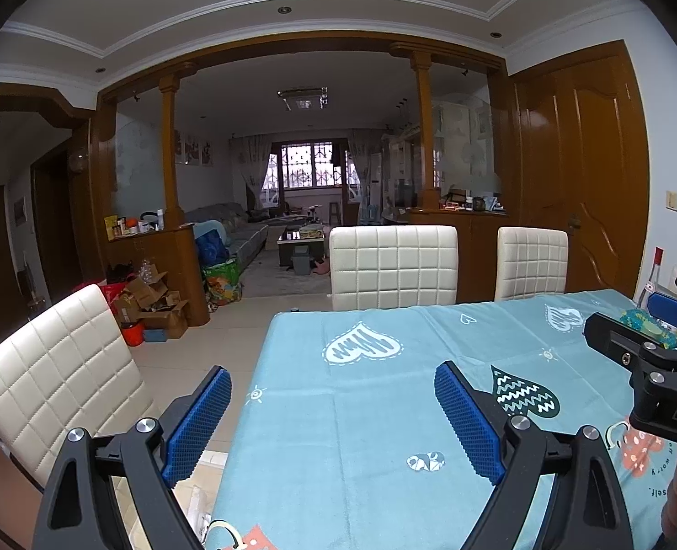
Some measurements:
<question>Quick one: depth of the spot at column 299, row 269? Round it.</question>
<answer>3.4 meters</answer>
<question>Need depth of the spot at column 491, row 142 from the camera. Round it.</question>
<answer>2.1 meters</answer>
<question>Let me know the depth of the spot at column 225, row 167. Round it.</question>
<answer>4.9 meters</answer>
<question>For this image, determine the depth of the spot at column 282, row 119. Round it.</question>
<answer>4.5 meters</answer>
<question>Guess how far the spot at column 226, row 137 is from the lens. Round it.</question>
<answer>4.8 meters</answer>
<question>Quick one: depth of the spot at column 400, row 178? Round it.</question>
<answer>4.7 meters</answer>
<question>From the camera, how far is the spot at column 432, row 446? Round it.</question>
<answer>0.3 meters</answer>
